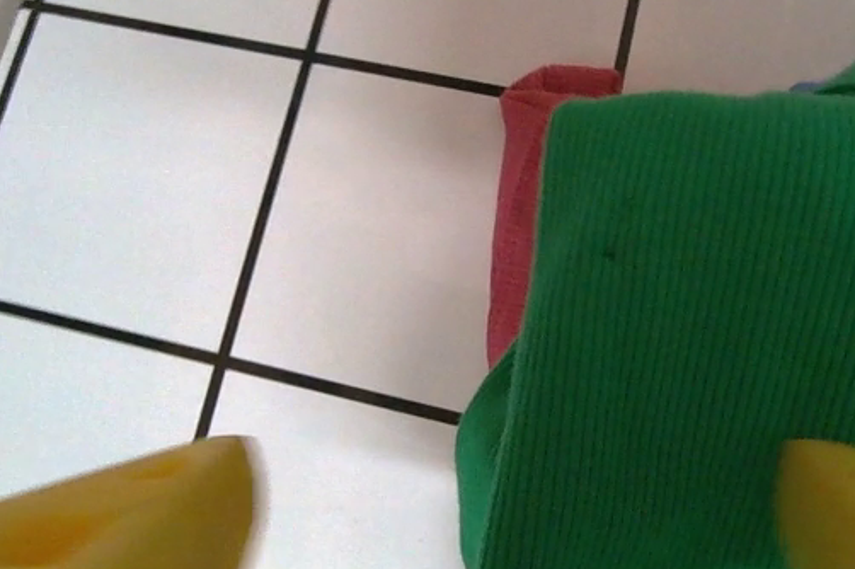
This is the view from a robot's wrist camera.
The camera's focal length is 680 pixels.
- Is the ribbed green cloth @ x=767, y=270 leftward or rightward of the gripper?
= right
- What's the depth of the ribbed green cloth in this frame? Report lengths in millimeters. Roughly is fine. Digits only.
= 89
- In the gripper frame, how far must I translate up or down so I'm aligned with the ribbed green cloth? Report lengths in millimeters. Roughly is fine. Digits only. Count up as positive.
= 28
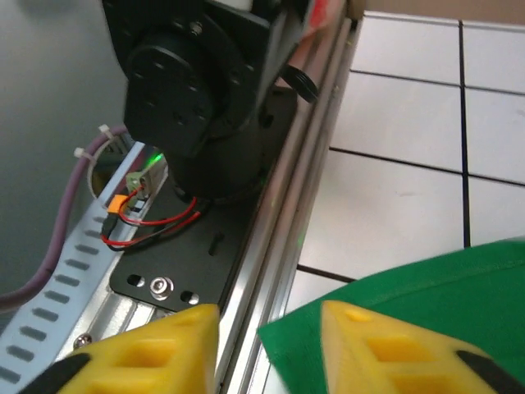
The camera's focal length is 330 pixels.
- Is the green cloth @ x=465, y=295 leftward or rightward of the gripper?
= right
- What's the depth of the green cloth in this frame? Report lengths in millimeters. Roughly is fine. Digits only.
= 176
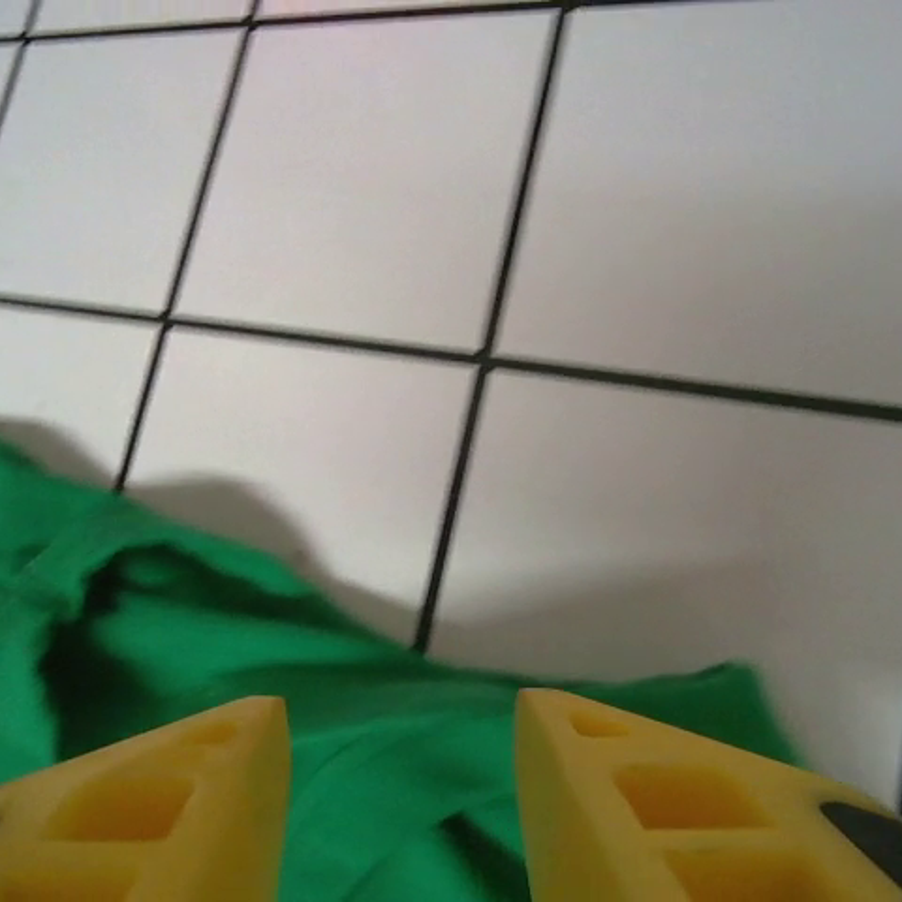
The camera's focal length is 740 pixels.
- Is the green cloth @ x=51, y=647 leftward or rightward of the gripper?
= left
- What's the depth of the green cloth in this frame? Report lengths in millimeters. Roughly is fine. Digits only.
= 183
